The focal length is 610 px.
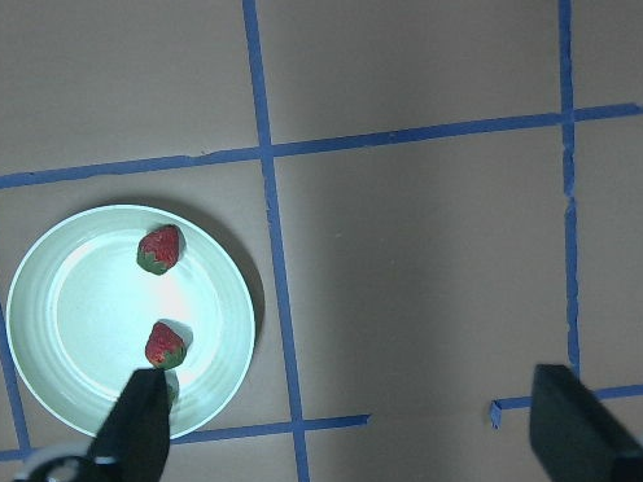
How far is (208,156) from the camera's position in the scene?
0.475 meters

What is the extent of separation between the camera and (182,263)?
485mm

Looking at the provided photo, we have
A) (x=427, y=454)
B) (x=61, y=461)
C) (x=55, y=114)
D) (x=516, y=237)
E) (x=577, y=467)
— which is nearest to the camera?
(x=61, y=461)

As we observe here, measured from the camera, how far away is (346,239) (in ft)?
1.612

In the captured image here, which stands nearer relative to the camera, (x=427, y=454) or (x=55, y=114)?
(x=55, y=114)

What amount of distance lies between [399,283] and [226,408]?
0.600 ft

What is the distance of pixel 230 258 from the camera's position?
1.603 ft

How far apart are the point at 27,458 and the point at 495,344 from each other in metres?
0.414

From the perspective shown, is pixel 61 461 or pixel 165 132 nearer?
pixel 61 461

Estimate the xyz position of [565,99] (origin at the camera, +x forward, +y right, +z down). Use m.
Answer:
(0.475, 0.190, -0.110)

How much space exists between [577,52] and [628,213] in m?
0.135

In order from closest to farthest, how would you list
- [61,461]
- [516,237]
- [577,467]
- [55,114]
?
1. [61,461]
2. [577,467]
3. [55,114]
4. [516,237]

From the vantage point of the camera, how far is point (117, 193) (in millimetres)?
479

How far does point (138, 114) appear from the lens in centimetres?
46.8

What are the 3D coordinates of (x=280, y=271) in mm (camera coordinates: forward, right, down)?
(495, -33, 25)

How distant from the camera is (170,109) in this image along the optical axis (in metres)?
0.468

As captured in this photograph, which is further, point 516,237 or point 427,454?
point 427,454

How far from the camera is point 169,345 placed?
1.558ft

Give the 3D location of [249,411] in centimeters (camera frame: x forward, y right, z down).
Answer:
(51.9, -6.2, 14.6)

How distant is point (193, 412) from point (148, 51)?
29.1cm

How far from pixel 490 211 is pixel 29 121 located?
37.1cm

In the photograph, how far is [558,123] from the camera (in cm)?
47.9

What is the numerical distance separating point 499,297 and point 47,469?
449 millimetres
